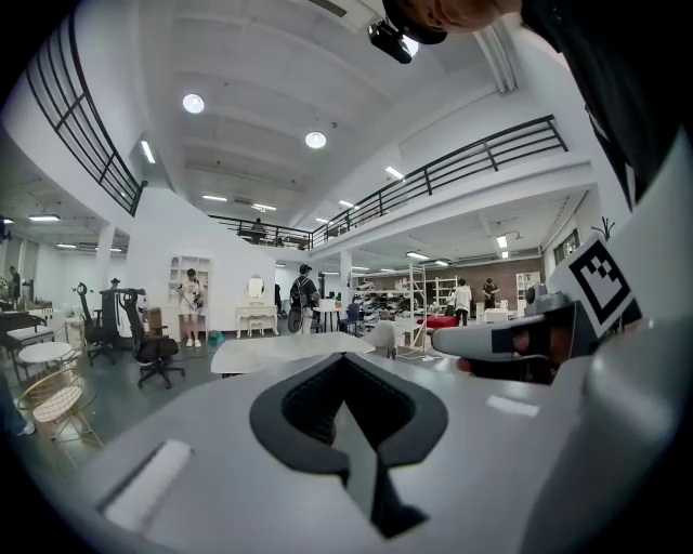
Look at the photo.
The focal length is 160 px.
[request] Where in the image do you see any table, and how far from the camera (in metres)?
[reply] x=284, y=348, 1.12 m
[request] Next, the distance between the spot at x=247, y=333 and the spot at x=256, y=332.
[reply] ~0.22 m
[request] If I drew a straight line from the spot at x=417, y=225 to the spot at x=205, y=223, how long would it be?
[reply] ~4.40 m
